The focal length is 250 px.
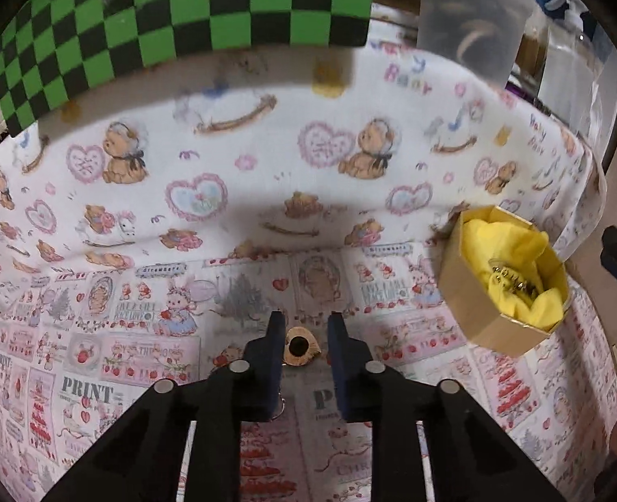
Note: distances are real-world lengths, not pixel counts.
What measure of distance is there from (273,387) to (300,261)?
0.111 metres

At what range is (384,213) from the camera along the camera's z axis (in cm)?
16.3

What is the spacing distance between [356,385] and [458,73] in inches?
6.33

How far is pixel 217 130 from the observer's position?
0.101 m

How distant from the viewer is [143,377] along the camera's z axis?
11.0 cm

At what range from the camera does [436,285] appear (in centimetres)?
17.3

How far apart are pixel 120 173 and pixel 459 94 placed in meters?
0.192

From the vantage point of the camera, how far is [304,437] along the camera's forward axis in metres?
0.103

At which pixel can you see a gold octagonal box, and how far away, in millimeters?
(467,305), 141 millimeters

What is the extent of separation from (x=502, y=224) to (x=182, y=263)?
27.1cm

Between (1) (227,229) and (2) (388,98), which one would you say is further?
(1) (227,229)

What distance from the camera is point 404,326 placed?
5.84 inches

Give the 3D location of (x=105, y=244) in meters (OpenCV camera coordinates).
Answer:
(-0.143, -0.005, 0.133)

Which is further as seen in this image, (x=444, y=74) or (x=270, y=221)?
(x=270, y=221)

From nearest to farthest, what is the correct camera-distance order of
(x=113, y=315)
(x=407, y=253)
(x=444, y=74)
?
(x=444, y=74) → (x=113, y=315) → (x=407, y=253)

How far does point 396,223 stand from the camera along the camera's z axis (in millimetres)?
173

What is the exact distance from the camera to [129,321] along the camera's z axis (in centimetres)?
13.3

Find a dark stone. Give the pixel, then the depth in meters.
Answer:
(299, 345), 0.137 meters

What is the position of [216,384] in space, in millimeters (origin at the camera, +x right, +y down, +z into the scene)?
(-28, 41, 65)
